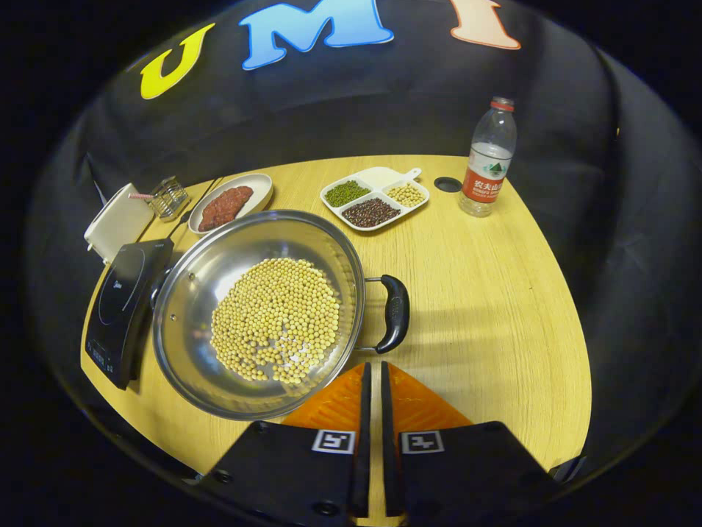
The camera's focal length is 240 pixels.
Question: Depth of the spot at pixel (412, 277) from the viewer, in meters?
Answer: 0.284

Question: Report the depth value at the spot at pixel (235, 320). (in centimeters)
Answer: 27.9

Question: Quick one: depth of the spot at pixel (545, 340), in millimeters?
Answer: 190

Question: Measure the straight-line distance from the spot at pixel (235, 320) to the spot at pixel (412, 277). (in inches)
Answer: 9.4

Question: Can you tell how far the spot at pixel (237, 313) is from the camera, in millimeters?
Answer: 286

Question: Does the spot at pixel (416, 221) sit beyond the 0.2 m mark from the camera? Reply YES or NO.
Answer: YES

